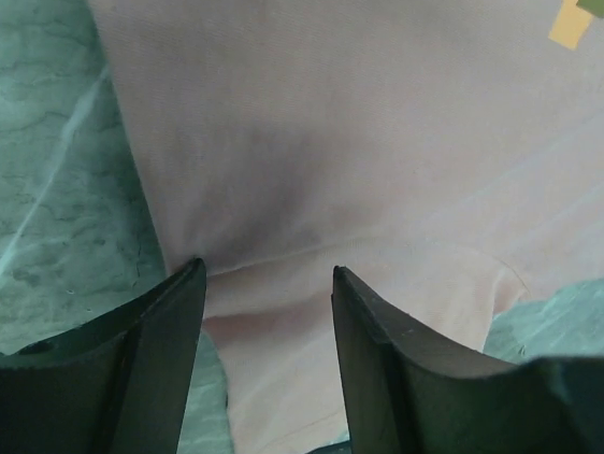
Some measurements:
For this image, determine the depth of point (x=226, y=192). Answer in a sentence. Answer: The z-distance from the camera to point (x=226, y=192) is 14.3 cm.
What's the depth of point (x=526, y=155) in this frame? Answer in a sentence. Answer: From the lens, point (x=526, y=155) is about 20.7 cm away.
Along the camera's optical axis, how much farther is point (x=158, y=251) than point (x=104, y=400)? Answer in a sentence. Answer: Point (x=158, y=251) sits deeper in the scene than point (x=104, y=400), by 7.6 cm.
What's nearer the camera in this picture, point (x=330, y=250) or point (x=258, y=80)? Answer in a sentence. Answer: Checking point (x=330, y=250) against point (x=258, y=80), the one with less depth is point (x=258, y=80).
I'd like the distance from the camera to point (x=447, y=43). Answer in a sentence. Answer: From where the picture was taken, point (x=447, y=43) is about 15.0 cm away.
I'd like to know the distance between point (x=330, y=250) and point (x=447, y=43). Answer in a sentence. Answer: Point (x=330, y=250) and point (x=447, y=43) sit about 9.1 cm from each other.
